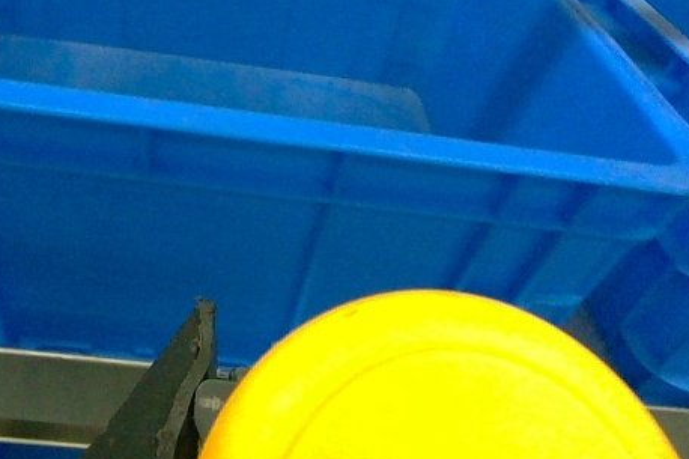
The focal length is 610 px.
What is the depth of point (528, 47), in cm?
36.6
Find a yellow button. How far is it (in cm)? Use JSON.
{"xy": [443, 426], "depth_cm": 6.6}
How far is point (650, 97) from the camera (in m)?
0.258
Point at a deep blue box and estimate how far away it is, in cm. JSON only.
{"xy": [226, 125], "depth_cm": 19.7}
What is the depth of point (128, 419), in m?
0.073
